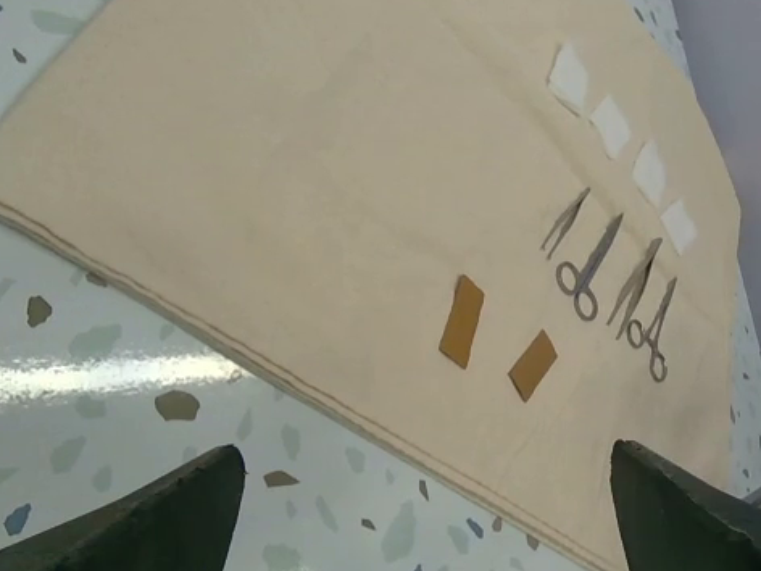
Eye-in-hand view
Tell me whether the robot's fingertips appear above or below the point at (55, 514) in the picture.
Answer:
In the picture, the robot's fingertips are above the point at (55, 514).
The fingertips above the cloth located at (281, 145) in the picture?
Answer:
No.
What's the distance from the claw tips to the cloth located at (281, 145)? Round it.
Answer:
The cloth located at (281, 145) is 24 centimeters away.
